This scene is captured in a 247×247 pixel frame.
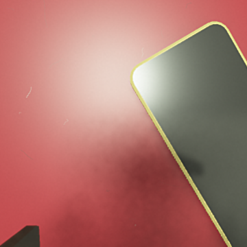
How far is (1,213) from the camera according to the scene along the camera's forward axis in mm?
182

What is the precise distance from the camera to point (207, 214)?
0.583 ft

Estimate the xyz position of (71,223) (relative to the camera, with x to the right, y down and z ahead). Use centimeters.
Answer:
(-3.3, 6.3, 18.1)

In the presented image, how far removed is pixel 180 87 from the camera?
16.9 centimetres

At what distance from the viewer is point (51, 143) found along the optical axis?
0.180m

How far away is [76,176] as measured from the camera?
0.180 metres

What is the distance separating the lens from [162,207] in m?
0.179

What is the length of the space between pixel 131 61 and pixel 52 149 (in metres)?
0.075

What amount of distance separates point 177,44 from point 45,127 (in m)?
0.097

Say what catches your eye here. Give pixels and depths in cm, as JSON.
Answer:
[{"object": "phone", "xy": [228, 138], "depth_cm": 16.8}]

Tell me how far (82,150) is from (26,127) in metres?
0.037

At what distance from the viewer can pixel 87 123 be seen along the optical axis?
0.179 m

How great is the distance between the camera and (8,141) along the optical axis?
181 millimetres

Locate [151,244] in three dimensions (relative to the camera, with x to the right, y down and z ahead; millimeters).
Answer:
(18, 78, 179)

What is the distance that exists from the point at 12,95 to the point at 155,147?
0.095 m
